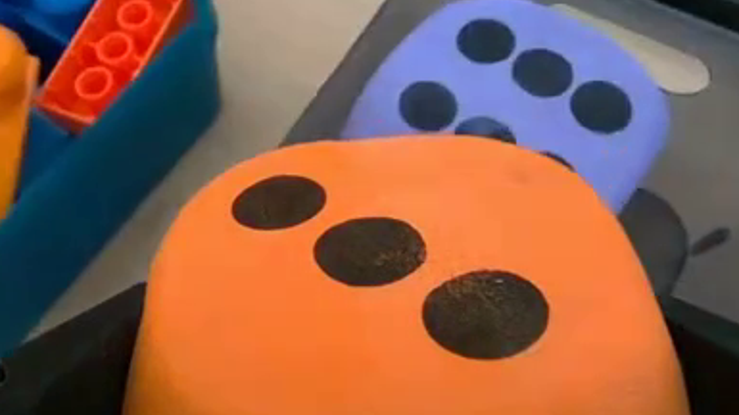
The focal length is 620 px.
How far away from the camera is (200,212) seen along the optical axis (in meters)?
0.093

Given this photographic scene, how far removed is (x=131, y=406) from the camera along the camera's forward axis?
0.078 m

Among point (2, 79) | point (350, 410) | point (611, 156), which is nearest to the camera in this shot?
point (350, 410)

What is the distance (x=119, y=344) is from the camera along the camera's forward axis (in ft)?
0.269

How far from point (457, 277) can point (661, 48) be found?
0.248 meters

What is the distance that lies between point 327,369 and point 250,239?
0.024 metres

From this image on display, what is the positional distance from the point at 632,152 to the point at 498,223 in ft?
0.289

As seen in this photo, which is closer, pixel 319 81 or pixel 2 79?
pixel 2 79

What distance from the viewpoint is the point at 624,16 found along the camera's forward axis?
292 millimetres

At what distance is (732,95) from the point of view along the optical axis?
0.907 ft

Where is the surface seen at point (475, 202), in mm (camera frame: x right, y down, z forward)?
(15, -1, 91)

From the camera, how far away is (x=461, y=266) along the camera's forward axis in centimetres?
8.2

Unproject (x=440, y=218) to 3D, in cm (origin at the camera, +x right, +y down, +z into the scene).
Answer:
(1.0, 0.1, 8.8)

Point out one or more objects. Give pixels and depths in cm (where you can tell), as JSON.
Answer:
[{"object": "orange die", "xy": [404, 360], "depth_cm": 7.1}, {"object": "purple die", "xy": [519, 93]}]

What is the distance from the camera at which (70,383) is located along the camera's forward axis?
0.070 meters

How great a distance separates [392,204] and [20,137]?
0.504 ft

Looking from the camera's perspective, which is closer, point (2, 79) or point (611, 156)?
point (611, 156)

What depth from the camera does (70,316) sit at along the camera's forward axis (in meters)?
0.237
